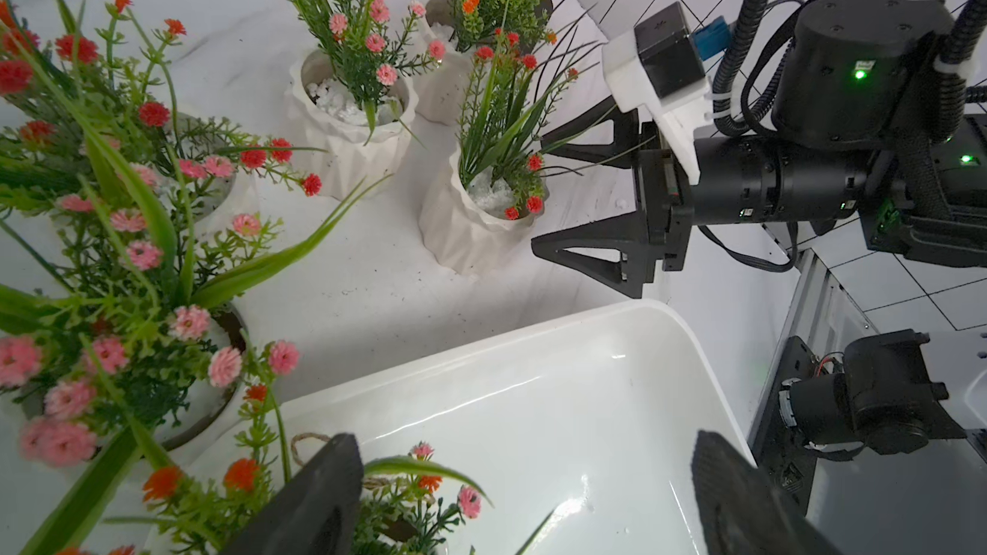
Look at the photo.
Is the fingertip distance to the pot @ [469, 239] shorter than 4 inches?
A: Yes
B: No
B
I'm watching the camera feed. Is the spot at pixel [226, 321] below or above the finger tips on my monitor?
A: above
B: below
A
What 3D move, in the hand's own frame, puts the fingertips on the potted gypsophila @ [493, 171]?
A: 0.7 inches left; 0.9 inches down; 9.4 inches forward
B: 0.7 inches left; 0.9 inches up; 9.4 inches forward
A
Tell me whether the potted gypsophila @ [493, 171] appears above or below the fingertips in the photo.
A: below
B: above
B
